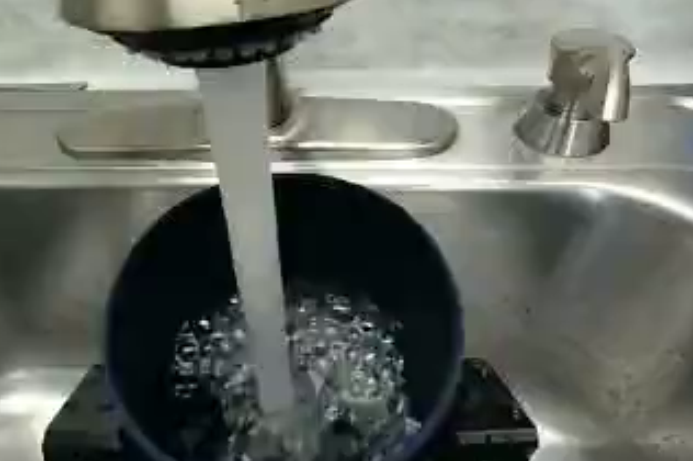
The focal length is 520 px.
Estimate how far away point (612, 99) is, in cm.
27.6
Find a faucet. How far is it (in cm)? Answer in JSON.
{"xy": [562, 124], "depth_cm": 30.7}
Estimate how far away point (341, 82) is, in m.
0.373
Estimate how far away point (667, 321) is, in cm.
29.3
